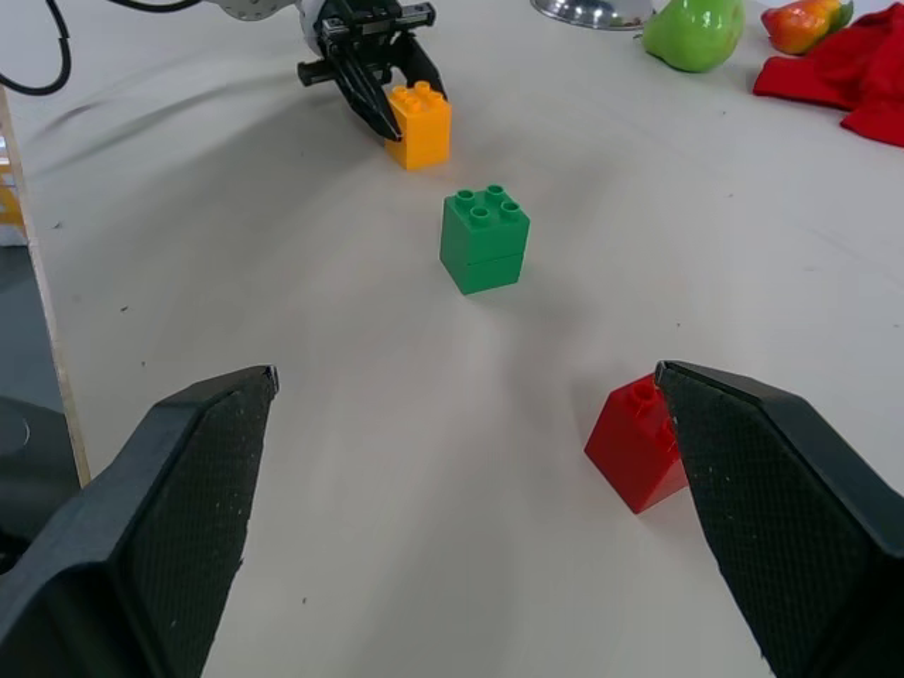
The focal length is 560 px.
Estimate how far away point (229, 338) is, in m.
0.249
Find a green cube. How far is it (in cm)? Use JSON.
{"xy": [485, 225], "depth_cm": 25.8}
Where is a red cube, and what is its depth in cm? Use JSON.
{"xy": [632, 445], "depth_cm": 19.4}
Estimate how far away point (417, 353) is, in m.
0.250
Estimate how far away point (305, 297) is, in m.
0.271
